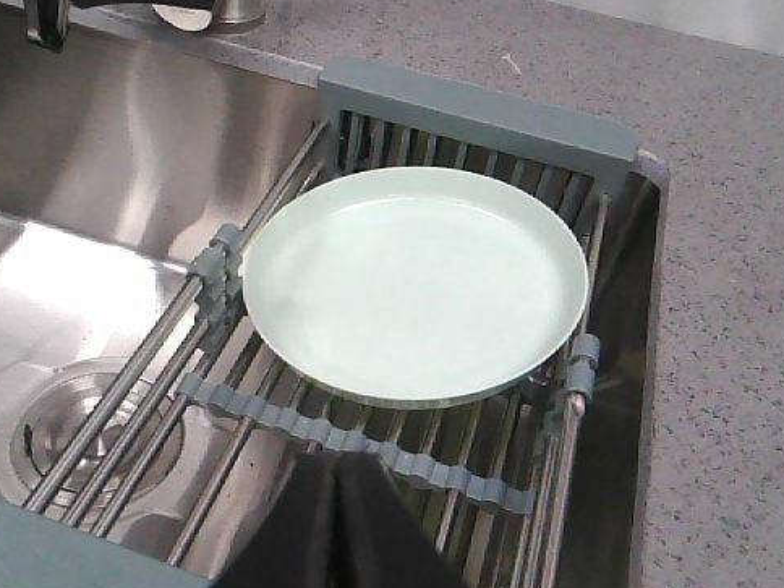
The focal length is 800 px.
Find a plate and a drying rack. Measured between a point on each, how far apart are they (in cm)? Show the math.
Plate: pixel (410, 287), depth ≈ 43.0 cm
Drying rack: pixel (493, 515), depth ≈ 31.6 cm
Difference across the image ≈ 9.6 cm
Depth difference = 43.0 − 31.6 = 11.4 cm
Total distance = √(difference across the image² + depth difference²) = √(9.6² + 11.4²) = 14.9 cm
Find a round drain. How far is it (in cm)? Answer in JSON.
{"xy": [42, 433], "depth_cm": 50.3}
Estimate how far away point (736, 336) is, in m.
0.349
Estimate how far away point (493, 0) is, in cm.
58.3
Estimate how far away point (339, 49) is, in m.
0.510
